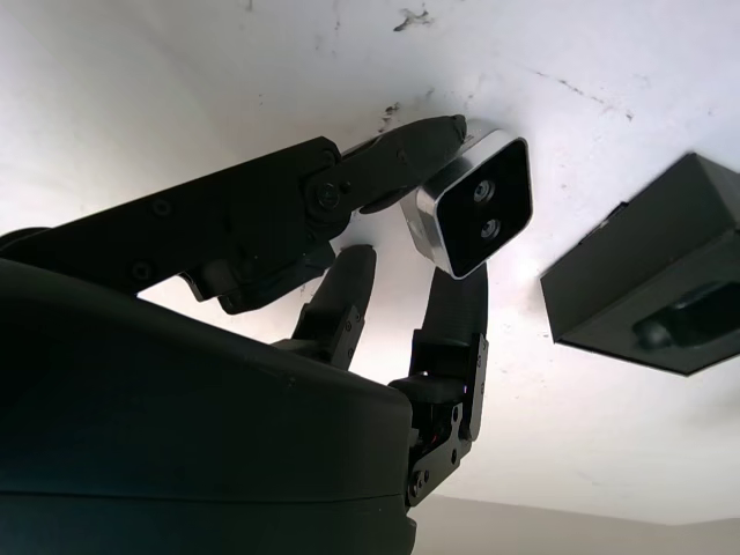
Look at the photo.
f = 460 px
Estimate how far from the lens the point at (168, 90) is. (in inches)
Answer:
6.3 in
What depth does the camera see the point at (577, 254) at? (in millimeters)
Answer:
210 mm
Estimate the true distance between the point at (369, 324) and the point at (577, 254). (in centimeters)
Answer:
13.2 cm
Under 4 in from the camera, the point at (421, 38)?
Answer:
no
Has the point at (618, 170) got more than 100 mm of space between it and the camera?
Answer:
yes
